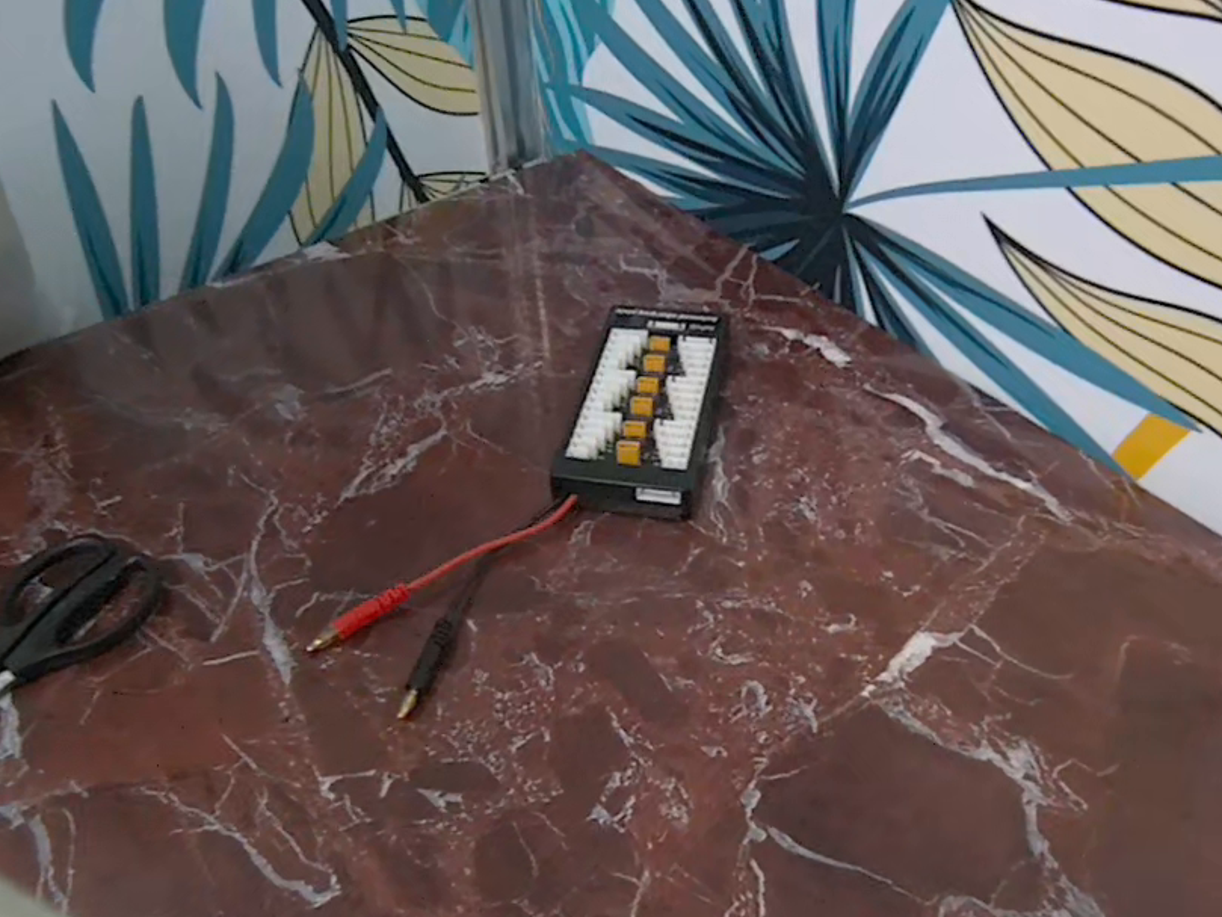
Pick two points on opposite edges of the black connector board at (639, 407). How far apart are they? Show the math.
Real size ≈ 6.9 cm
Edges: (583, 395), (714, 423)
Apparent size = √((714 − 583)² + (423 − 395)²) = 134 px
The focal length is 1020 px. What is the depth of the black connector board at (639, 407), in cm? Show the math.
Depth = focal length × real size / apparent size = 1020 × 6.9 / 134 = 52.5 cm
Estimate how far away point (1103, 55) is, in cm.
42.8
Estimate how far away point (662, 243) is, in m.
0.65
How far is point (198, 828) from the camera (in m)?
0.37
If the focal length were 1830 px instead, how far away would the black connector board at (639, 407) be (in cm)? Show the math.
Depth = focal length × real size / apparent size = 1830 × 6.9 / 134 = 94.2 cm
